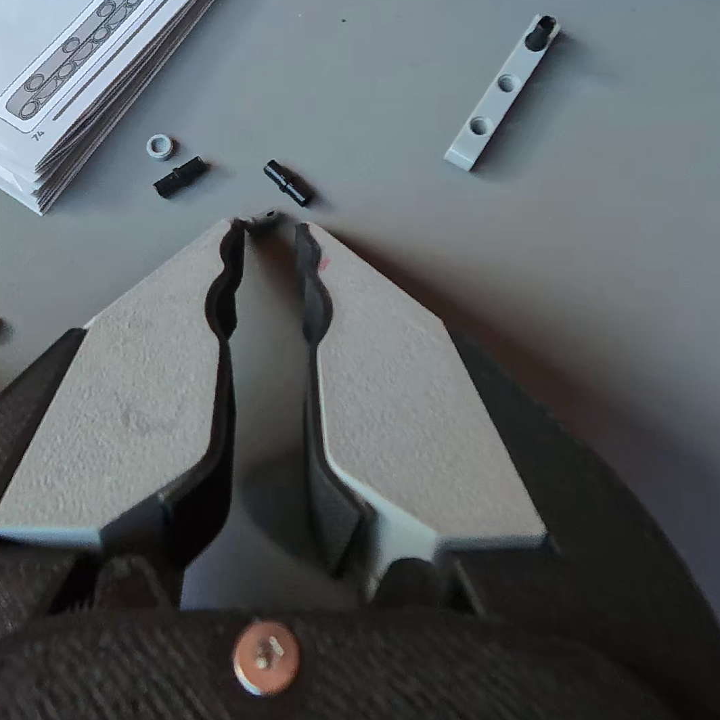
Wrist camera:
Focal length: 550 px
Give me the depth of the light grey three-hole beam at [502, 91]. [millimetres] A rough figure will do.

158

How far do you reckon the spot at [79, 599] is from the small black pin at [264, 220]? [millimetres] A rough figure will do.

110

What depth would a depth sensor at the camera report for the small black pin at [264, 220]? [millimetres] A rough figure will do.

148

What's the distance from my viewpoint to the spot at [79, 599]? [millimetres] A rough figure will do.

61

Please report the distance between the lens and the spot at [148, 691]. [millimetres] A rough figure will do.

50

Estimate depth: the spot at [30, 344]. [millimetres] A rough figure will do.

140

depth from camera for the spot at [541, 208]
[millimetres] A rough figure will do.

161

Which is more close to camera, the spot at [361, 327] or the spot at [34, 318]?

spot at [361, 327]

